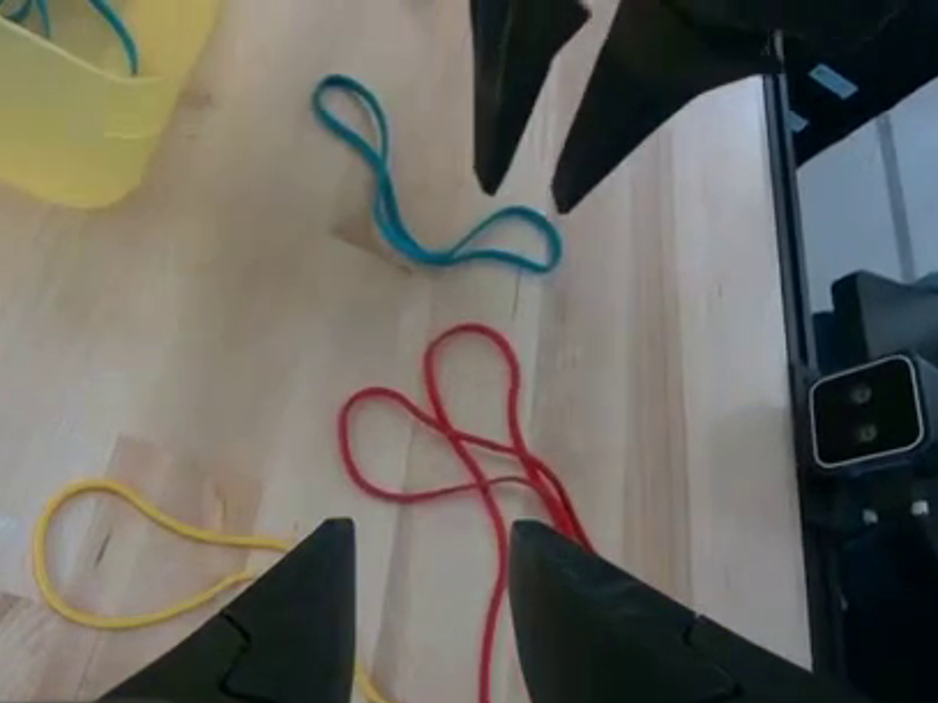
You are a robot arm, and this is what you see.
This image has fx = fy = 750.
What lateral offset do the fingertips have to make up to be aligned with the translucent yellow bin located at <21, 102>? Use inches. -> 3.8 in left
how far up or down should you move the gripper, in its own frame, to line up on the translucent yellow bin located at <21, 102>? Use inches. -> 2.6 in up
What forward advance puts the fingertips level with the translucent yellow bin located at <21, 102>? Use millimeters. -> 103 mm
